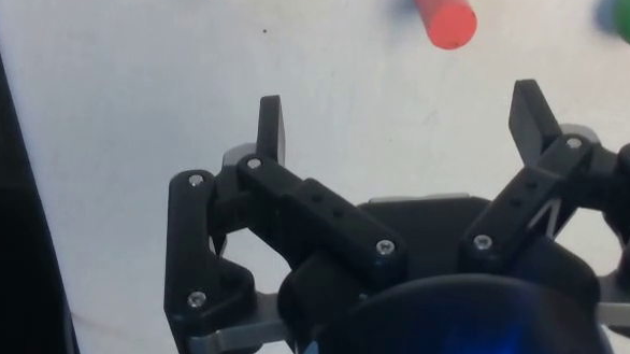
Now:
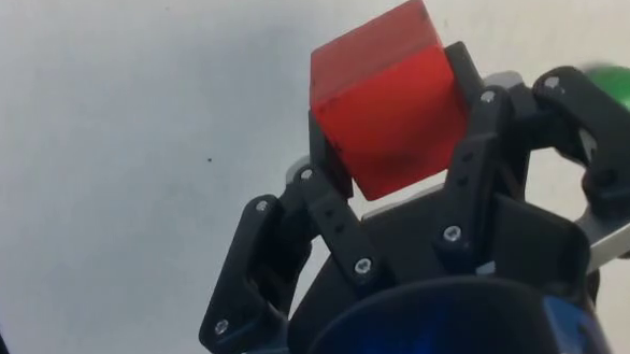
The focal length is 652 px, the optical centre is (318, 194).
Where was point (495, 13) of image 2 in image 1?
out of view
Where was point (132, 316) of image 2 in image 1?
[167, 180]
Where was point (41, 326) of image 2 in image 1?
[78, 181]
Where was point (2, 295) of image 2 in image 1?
[45, 145]
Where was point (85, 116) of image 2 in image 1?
out of view
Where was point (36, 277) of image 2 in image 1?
[80, 130]
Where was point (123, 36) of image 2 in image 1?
out of view
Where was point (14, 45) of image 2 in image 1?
out of view
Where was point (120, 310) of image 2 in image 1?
[157, 173]
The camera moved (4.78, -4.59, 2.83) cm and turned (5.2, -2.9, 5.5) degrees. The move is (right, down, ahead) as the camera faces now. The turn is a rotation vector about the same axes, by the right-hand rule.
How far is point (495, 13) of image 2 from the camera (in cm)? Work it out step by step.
Match in image 1: out of view, so can't triangulate
Estimated depth ≈ 37.5 cm
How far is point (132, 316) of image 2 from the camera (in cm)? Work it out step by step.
Match in image 1: (167, 180)
Lens distortion: small
With the camera's turn undone = (167, 180) rotated by (-5.2, 2.9, -5.5) degrees = (203, 252)
Disparity in x = 203 - 132 = 71 px
Pixels from centre = 203 - 318 = -115 px
Depth = (focal length * move right - pixels from centre * move ahead) / disparity = (652 * 4.78 - (-115) * 2.83) / 71 = (3116.56 - (-325.45)) / 71 = 3442.01 / 71 = 48.5 cm
